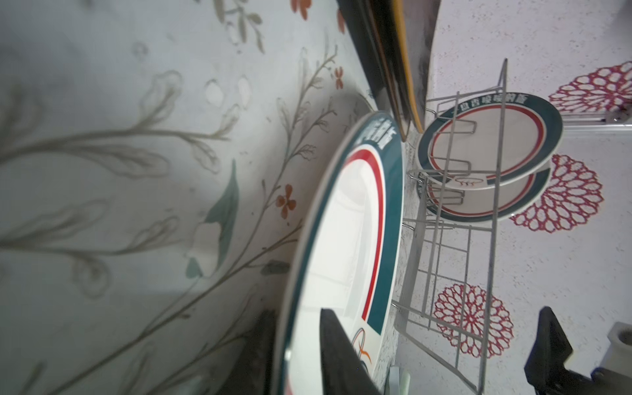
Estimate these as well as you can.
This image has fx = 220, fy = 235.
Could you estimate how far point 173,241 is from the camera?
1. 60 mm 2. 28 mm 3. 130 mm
1. 60 mm
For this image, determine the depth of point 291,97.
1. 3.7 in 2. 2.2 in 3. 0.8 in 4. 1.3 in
1. 3.7 in
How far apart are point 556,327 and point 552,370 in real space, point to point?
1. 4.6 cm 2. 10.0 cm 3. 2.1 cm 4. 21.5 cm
1. 4.6 cm
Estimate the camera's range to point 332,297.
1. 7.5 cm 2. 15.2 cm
2. 15.2 cm
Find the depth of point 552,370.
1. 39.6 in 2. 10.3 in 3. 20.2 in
2. 10.3 in
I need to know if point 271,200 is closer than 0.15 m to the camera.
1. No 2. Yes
2. Yes
